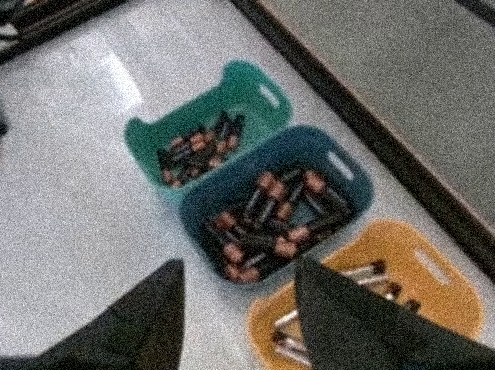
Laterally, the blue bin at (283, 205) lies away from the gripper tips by 2.5 inches to the right.
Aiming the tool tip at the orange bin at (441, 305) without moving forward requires 6.8 inches to the right and 4.6 inches down.
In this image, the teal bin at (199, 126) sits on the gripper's left.
